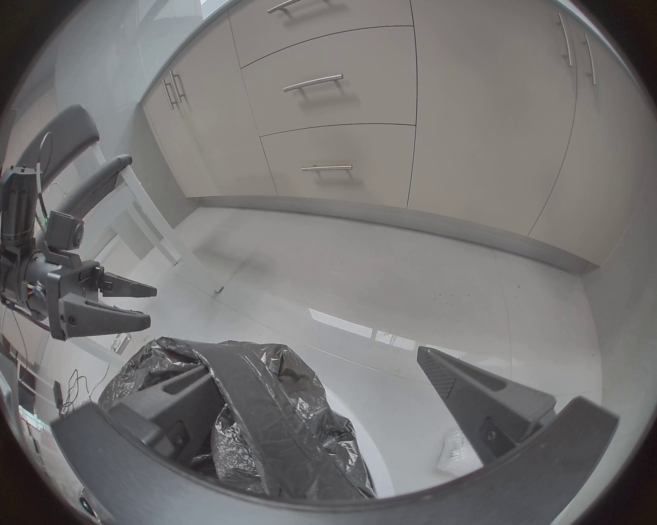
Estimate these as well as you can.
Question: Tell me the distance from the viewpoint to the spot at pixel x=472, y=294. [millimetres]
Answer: 378 millimetres

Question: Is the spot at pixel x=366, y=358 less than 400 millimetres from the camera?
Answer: yes

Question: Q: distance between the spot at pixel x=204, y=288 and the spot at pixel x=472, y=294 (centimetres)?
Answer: 80.4 centimetres

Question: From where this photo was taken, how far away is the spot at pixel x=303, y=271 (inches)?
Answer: 20.2 inches

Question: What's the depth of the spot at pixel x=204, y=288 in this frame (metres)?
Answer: 0.520 metres

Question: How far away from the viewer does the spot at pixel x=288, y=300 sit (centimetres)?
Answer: 45.2 centimetres

